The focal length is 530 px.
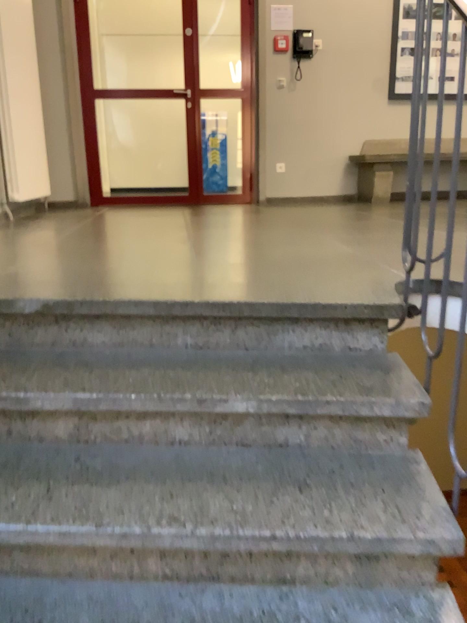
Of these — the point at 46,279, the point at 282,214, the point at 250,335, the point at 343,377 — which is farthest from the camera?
the point at 282,214

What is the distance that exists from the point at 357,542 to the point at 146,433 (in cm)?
62

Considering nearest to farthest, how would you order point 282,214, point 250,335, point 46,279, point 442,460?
1. point 442,460
2. point 250,335
3. point 46,279
4. point 282,214

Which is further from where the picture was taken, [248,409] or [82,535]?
[248,409]

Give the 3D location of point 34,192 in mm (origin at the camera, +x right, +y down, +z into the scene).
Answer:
(-1607, -910, 4254)

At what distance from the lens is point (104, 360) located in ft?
5.14

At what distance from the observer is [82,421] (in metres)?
1.43

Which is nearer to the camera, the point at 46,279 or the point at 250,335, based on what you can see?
the point at 250,335

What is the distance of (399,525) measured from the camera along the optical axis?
1091 millimetres

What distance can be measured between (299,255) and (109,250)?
866 mm

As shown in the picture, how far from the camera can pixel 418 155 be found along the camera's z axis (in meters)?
1.33

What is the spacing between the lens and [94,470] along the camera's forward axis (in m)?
1.30

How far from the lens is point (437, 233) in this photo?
53.4 inches

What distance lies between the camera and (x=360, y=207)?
171 inches

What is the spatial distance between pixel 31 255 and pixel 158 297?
99 centimetres

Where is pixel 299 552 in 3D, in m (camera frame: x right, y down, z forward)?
(0.14, 0.53, 1.12)

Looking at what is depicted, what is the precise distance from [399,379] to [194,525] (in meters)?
0.66

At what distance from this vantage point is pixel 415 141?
4.39 feet

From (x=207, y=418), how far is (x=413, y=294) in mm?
653

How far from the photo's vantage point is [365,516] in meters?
1.12

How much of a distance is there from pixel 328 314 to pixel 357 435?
36 cm

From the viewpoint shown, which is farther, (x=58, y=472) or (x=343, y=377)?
(x=343, y=377)

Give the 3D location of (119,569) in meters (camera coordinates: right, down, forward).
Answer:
(-0.25, 0.60, 1.18)
